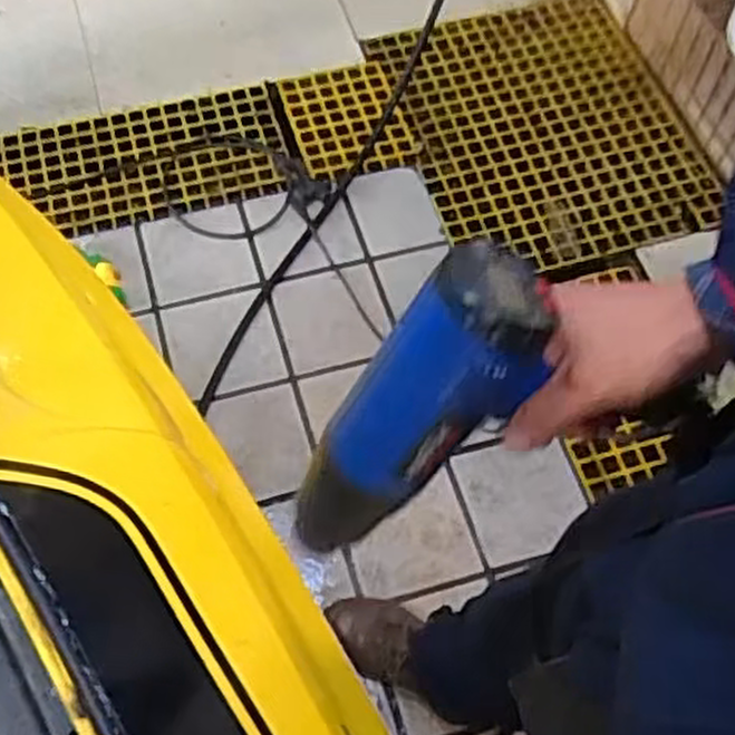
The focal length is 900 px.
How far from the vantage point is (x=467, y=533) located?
1.495m

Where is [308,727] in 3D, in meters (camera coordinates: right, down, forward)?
(-0.045, 0.260, 0.664)

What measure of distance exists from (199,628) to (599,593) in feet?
1.017

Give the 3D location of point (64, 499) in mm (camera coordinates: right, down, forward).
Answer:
(-231, 99, 672)

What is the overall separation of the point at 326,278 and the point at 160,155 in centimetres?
48.4

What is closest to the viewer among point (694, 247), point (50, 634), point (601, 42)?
point (50, 634)

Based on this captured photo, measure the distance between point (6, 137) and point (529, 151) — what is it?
112.4cm

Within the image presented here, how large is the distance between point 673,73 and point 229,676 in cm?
170.4

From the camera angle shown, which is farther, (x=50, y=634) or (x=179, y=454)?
(x=179, y=454)

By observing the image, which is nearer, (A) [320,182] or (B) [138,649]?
(B) [138,649]

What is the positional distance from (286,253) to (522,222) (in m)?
0.486

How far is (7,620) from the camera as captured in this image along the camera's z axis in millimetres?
625

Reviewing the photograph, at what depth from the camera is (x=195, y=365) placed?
162.9 centimetres

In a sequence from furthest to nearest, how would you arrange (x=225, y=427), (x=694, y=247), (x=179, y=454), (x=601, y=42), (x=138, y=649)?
(x=601, y=42)
(x=694, y=247)
(x=225, y=427)
(x=138, y=649)
(x=179, y=454)

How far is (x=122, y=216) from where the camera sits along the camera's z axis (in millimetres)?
1787

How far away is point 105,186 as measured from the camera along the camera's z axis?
1827mm

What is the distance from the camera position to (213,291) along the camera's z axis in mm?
1705

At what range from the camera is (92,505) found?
2.243 feet

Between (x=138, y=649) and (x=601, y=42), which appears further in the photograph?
(x=601, y=42)

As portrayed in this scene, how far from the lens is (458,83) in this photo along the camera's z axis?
1.963 m

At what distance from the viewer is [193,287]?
1.701 meters

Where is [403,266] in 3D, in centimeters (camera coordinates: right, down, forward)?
(6.6, -20.2, 175.1)

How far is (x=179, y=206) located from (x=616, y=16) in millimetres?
1083
